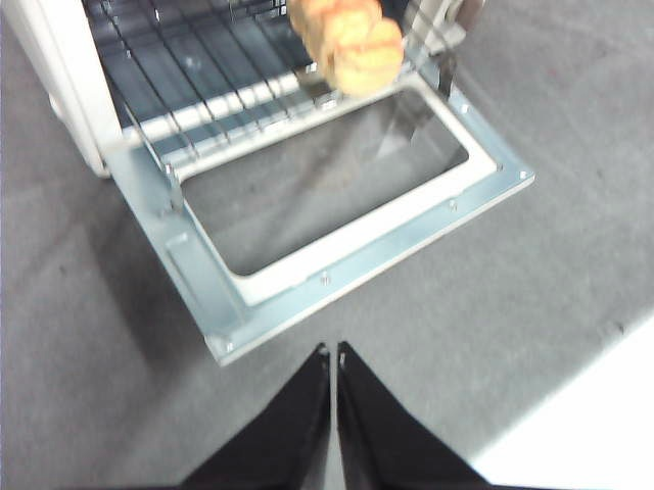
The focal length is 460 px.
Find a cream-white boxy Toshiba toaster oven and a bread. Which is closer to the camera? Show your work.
Cream-white boxy Toshiba toaster oven: at (276, 189), depth ~ 38.3 cm
Bread: at (355, 45), depth ~ 30.8 cm
Compare the depths: 30.8 < 38.3
Answer: bread
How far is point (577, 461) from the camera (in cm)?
33.3
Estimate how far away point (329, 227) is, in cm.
37.7
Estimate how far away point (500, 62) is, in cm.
51.0
